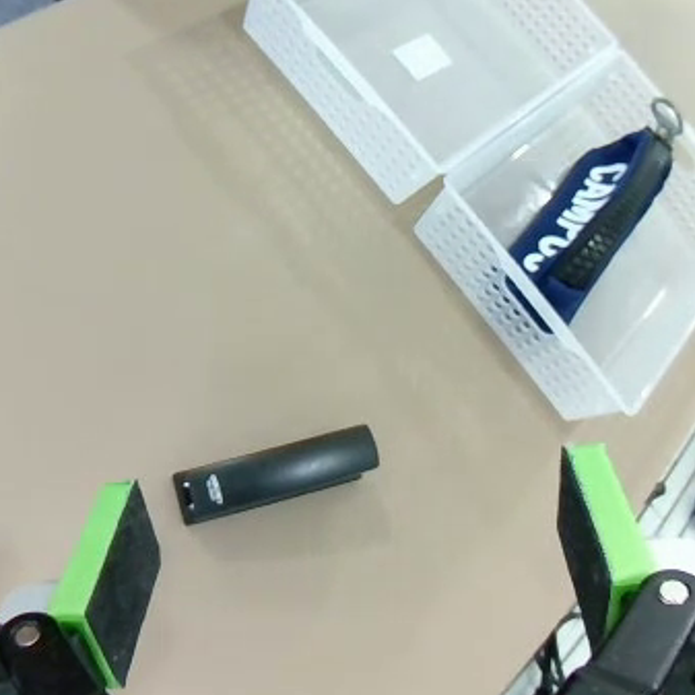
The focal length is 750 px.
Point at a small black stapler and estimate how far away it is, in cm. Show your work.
Pixel: (275, 473)
Opposite edges: (179, 500), (377, 448)
Apparent size = sqrt((377 - 179)^2 + (500 - 448)^2) = 205 px
Physical size ≈ 12.0 cm
Distance = focal length * physical size / apparent size = 750 * 12.0 / 205 = 43.9 cm
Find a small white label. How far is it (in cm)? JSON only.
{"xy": [421, 60], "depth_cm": 63.8}
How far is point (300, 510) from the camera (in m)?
0.46
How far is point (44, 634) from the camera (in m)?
0.09
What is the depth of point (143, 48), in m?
0.55
